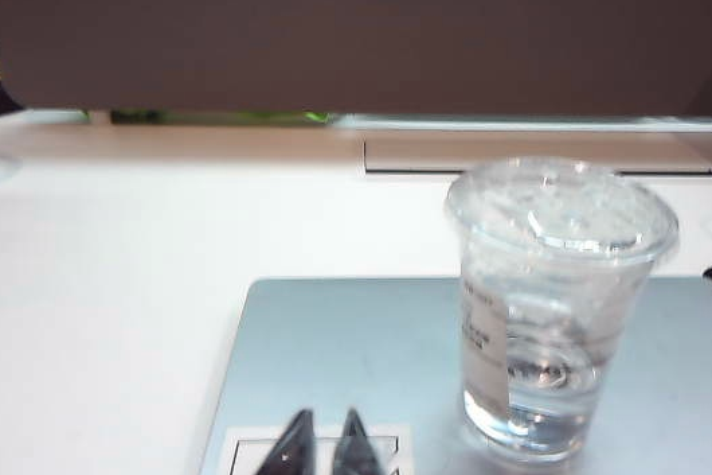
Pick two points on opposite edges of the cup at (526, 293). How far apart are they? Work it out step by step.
Physical size ~ 13.8 cm
Edge pixels: (467, 421), (586, 164)
Size in the image = sqrt((586 - 467)**2 + (421 - 164)**2) = 283 px
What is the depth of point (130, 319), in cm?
40.0
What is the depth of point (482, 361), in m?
0.279
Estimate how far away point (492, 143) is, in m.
0.713
